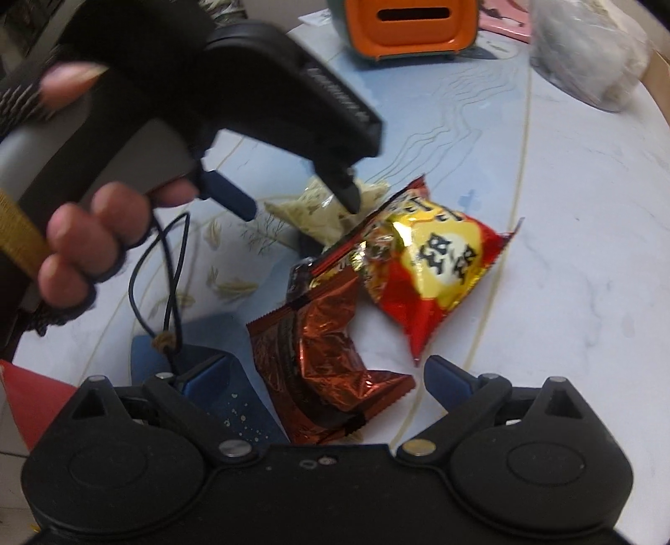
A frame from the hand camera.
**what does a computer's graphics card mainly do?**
renders images for the display

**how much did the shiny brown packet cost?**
can't tell from the photo

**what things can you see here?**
a few shiny snack packets, a hand holding a black and grey device, a black cord, an orange and green box, a clear plastic bag and a black gripper on a pale marbled table.

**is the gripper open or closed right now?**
it's open

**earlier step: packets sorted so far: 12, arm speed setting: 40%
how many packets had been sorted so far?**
12 packets

**Depth to the dark red foil packet at (327, 369), please.**
15.2 centimeters.

